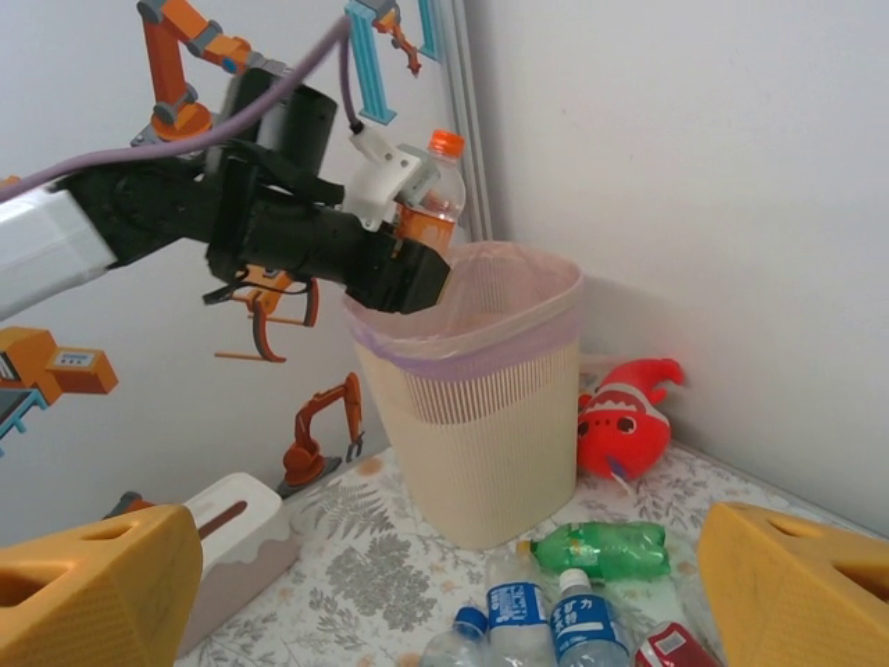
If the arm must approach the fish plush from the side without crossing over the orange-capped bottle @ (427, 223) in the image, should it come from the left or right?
Right.
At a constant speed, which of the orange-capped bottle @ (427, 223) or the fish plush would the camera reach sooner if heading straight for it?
The orange-capped bottle.
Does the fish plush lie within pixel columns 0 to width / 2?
No.
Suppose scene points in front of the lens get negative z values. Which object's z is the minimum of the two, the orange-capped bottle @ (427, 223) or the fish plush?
The fish plush.
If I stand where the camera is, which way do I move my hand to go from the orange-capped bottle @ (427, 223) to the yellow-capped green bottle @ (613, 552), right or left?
Right.
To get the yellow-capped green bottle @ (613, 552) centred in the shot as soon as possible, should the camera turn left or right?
Right.
